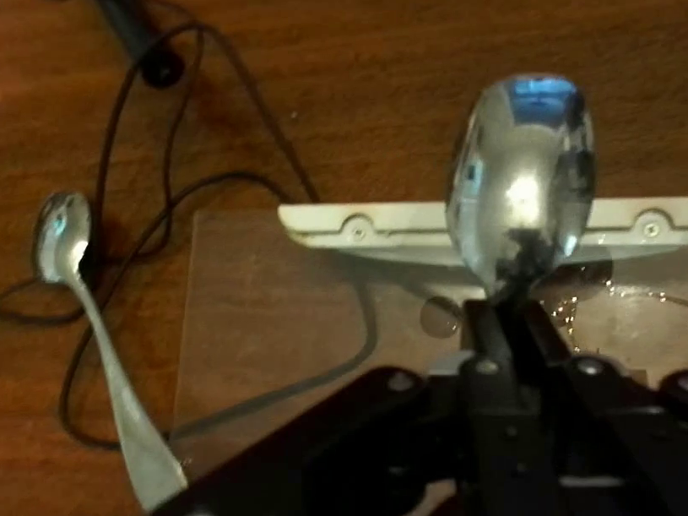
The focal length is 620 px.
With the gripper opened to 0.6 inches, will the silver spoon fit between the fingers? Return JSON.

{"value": false}

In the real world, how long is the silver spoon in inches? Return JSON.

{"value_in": 2.3}

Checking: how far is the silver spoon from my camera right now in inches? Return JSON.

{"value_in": 5.9}

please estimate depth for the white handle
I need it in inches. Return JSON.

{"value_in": 10.4}

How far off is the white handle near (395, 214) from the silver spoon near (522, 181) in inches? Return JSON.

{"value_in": 4.7}

